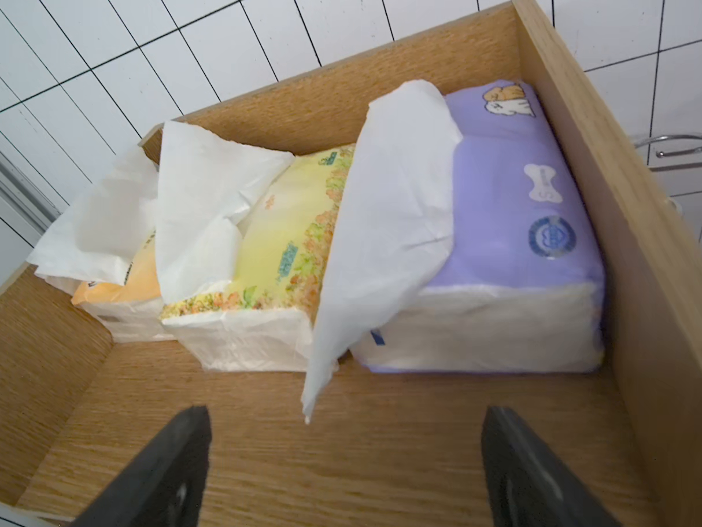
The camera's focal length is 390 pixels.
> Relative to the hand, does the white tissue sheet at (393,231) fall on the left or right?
From what I can see, right.
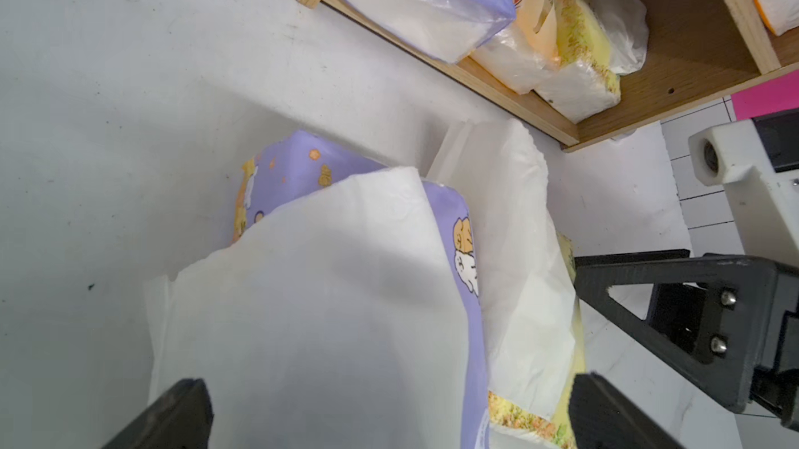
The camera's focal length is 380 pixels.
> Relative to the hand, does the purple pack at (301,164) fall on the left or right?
From what I can see, left.
